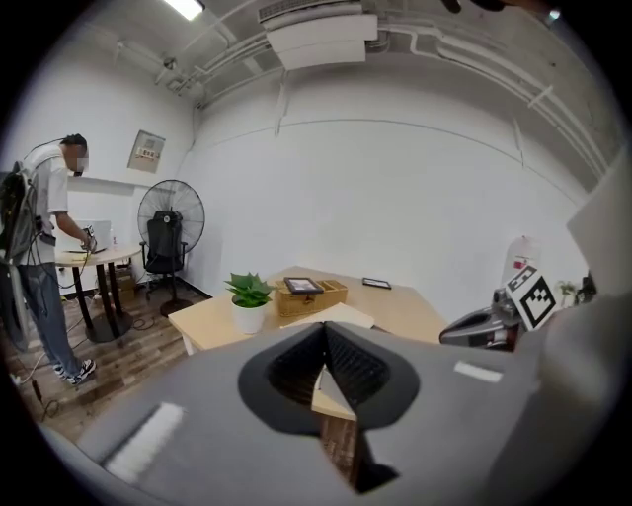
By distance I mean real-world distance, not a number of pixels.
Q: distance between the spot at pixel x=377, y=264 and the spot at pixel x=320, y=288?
roughly 71.7 cm

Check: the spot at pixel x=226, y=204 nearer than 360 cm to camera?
yes

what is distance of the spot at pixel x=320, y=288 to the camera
roughly 53.7 cm

